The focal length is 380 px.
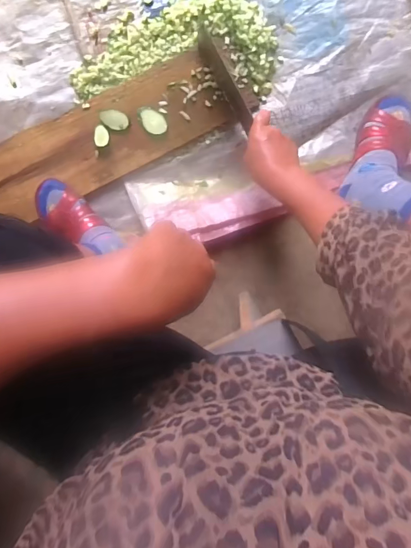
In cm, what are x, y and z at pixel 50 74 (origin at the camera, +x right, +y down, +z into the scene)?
(-27.8, -35.9, 61.4)

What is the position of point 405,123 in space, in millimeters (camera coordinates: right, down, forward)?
(330, -255, 644)

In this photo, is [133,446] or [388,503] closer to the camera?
[388,503]

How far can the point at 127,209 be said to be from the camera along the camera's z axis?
687mm

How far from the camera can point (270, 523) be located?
0.697ft

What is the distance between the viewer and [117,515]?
0.743ft

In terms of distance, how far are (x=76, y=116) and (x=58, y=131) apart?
0.042 meters

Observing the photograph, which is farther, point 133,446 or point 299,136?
point 299,136

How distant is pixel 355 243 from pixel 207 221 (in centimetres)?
29.7

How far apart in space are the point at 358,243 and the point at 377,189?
233 mm

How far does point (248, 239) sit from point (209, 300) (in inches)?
5.48

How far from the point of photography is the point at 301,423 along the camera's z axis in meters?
0.267

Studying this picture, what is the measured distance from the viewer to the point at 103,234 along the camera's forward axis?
612mm

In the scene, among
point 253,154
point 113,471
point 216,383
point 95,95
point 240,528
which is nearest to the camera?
point 240,528

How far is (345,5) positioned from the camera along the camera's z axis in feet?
2.025

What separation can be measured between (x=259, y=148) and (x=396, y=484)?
16.69 inches

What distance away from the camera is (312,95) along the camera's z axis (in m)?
0.653

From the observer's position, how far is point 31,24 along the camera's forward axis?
59.0cm

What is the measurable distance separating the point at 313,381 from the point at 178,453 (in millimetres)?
179

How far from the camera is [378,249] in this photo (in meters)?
0.397

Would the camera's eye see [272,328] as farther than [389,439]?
Yes

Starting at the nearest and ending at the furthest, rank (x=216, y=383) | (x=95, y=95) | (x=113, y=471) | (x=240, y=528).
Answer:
(x=240, y=528) < (x=113, y=471) < (x=216, y=383) < (x=95, y=95)

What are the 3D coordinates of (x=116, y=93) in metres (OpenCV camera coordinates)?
(-0.157, -0.320, 0.620)
